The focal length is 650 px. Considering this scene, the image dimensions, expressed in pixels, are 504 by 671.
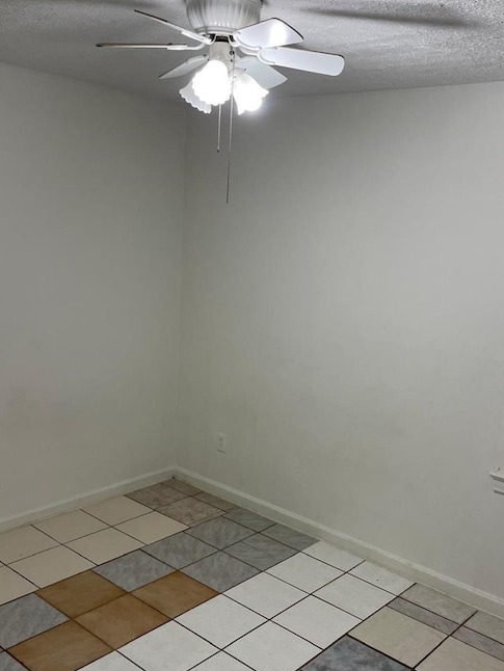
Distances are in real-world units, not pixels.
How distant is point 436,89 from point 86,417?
2.57 meters

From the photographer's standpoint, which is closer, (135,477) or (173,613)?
(173,613)

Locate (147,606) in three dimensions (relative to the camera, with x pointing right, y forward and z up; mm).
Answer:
(-477, 2904, -1229)

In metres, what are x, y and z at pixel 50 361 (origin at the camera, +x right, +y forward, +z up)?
(-1.11, 3.64, -0.15)

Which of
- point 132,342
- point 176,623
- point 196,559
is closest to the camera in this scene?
point 176,623

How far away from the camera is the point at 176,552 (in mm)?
3404

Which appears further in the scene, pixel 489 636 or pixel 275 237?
pixel 275 237

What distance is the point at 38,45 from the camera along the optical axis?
2.86 m

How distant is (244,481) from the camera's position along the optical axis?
401 centimetres

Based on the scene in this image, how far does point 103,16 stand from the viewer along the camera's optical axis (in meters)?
2.36

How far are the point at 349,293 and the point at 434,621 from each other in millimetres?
1655

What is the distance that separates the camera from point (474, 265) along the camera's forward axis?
2969 mm

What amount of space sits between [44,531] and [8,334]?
109 centimetres

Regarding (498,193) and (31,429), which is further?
(31,429)

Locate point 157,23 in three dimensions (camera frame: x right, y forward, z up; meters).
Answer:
(-0.33, 2.39, 1.10)

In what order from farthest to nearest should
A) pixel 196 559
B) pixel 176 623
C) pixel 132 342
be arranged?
pixel 132 342
pixel 196 559
pixel 176 623

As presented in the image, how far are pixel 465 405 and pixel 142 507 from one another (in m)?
2.03

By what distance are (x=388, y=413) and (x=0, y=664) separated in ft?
6.74

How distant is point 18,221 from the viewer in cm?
343

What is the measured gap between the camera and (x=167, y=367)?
4.28 meters

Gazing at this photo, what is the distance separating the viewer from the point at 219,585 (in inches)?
122

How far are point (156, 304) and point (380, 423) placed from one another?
5.37ft

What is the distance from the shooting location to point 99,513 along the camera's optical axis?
150 inches
